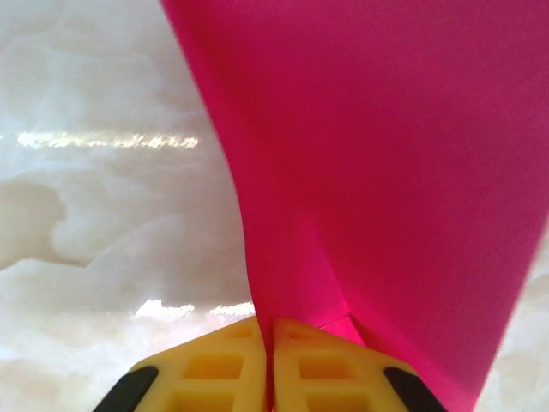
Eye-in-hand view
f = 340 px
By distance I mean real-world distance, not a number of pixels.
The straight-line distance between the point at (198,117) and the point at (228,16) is 1.0 inches.
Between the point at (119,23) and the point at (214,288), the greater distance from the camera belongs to the point at (214,288).
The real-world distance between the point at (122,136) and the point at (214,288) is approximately 2.1 inches.
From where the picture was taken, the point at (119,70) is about 3.4 inches away.
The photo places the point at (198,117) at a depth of 3.6 inches.
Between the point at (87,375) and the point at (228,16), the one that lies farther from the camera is the point at (87,375).
